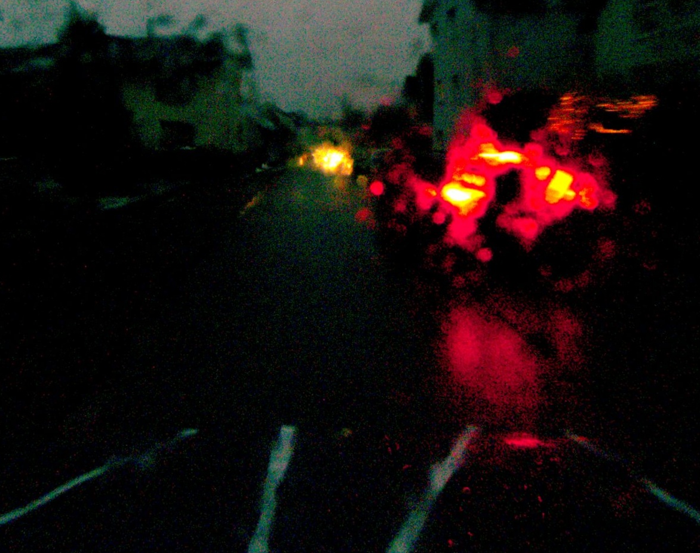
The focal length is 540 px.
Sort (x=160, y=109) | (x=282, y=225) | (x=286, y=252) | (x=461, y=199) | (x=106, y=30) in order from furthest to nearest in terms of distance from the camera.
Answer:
1. (x=160, y=109)
2. (x=106, y=30)
3. (x=282, y=225)
4. (x=286, y=252)
5. (x=461, y=199)

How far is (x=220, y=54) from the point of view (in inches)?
1124

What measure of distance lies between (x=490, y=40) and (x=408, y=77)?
114 feet

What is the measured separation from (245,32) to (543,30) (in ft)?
67.9

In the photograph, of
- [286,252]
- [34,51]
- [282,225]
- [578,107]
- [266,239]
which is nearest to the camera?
[286,252]

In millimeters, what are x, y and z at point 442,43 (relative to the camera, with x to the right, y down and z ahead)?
(4923, -11995, 27270)

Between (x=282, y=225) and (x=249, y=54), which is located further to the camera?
(x=249, y=54)

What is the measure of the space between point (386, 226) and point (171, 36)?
29.9m

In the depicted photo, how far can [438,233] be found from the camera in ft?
23.5

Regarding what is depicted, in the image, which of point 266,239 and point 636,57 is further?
point 636,57

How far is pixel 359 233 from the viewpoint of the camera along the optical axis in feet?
33.8

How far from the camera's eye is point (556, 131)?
1411 cm

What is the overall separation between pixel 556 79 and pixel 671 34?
5334 mm

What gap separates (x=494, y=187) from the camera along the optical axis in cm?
690

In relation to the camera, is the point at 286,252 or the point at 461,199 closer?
the point at 461,199

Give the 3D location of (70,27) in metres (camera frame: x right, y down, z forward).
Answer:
(-8.16, -7.09, 14.06)

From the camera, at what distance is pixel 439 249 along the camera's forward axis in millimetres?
7296

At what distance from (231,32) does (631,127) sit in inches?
1079

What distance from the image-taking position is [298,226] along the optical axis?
37.4 feet

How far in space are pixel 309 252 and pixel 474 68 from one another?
16.5 metres

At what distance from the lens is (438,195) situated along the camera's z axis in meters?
7.24

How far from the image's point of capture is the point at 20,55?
108ft

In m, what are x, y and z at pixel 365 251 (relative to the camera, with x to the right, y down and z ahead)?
(0.23, -0.38, 8.60)
